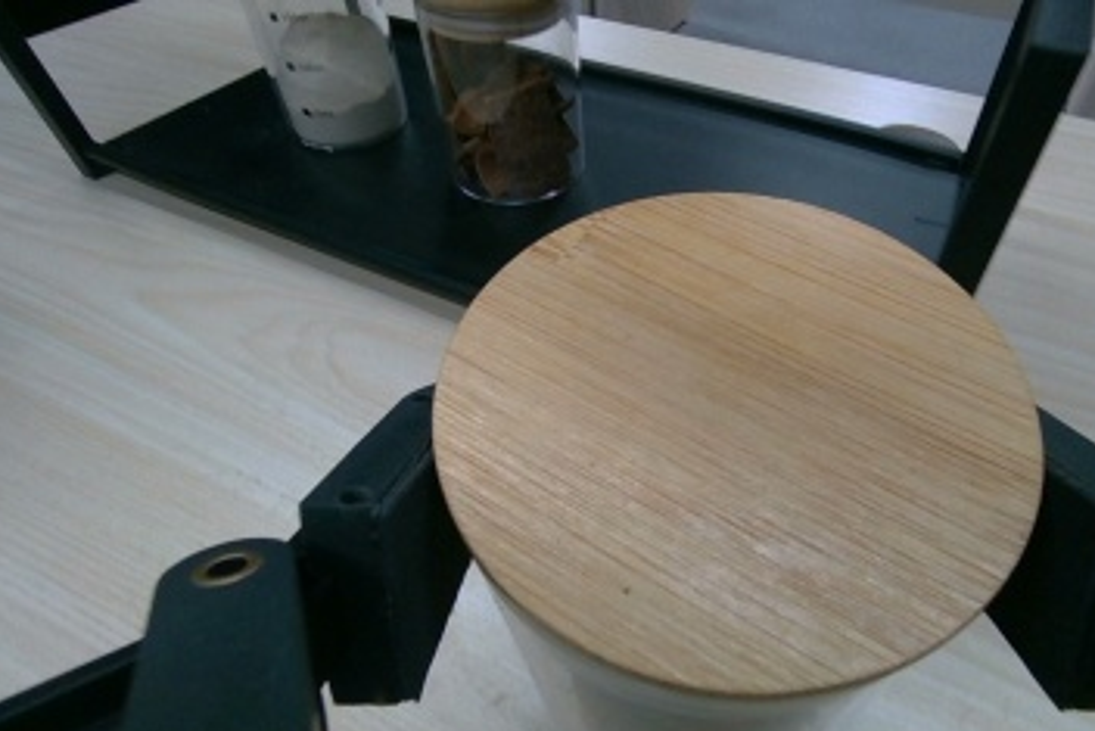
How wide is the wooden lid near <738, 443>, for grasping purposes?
5.7 centimeters
